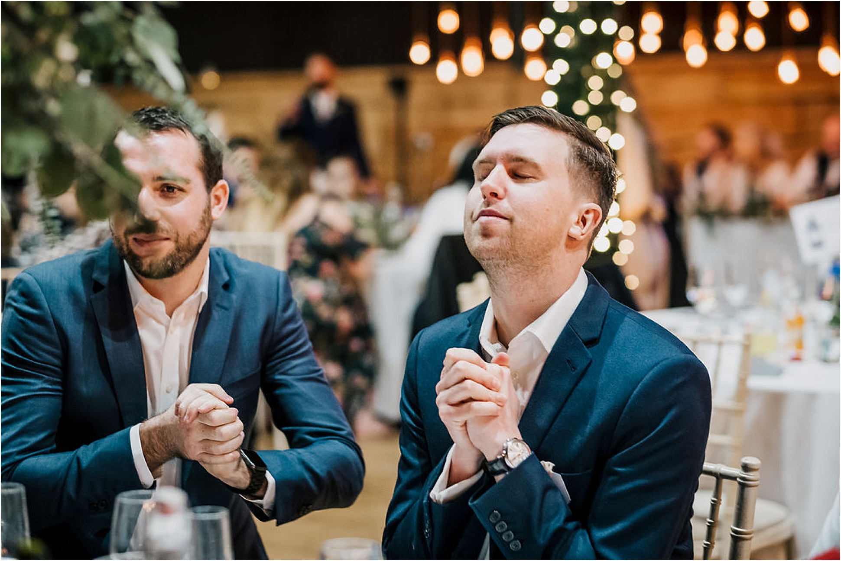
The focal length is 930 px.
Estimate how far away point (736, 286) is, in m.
4.336
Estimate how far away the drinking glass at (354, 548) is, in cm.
113.7
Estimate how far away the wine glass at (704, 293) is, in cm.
438.7
